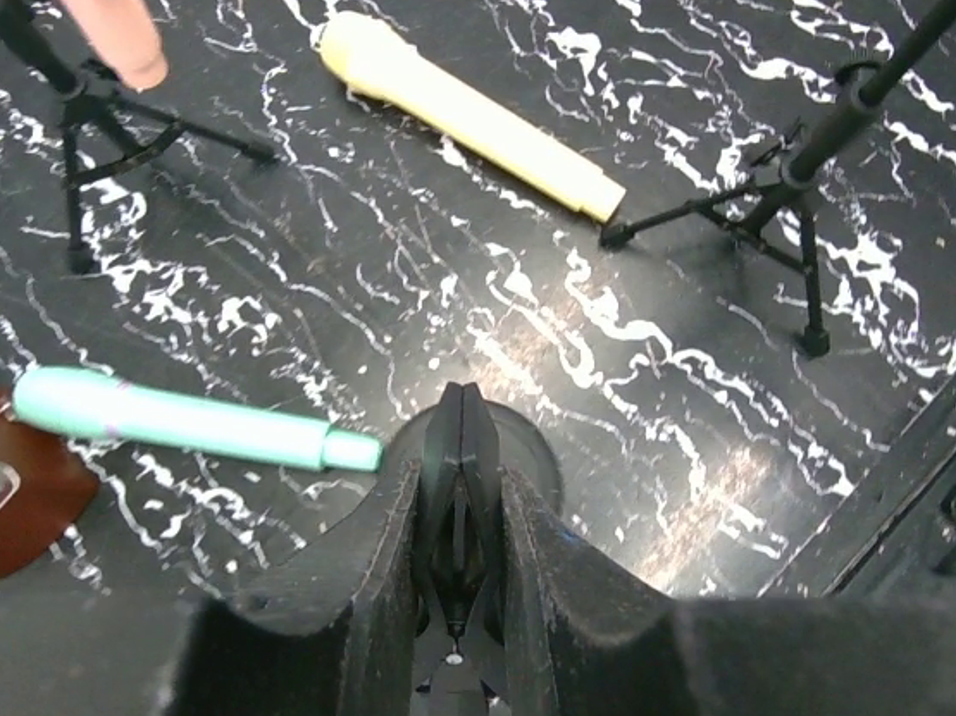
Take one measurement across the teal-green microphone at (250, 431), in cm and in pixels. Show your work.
Real size ≈ 23.6 cm
Opposite edges: (15, 392), (382, 453)
Apparent size = sqrt((382 - 15)^2 + (453 - 392)^2) = 372 px
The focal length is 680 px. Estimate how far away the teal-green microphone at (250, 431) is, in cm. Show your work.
Distance from the camera = focal length * real size / apparent size = 680 * 23.6 / 372 = 43.1 cm
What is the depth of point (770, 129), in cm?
47.7
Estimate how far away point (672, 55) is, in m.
0.49
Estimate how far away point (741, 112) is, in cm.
48.0
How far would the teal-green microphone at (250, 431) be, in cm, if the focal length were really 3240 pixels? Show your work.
Distance from the camera = focal length * real size / apparent size = 3240 * 23.6 / 372 = 205.5 cm
